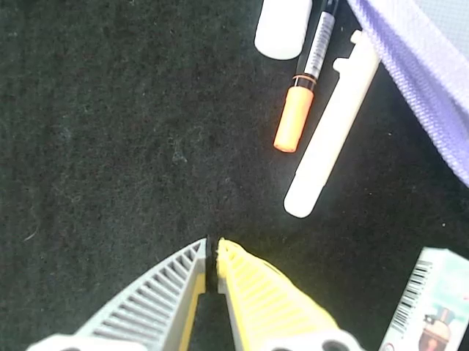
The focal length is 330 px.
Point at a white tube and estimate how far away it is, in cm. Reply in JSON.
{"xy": [281, 25], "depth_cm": 15.0}
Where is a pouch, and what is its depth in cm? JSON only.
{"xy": [418, 72], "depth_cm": 14.4}
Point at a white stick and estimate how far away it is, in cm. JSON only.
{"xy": [333, 124], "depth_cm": 14.3}
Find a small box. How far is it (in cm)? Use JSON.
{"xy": [432, 307], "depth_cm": 13.7}
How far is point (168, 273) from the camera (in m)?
0.10
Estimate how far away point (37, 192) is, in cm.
14.9
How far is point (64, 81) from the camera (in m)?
0.15
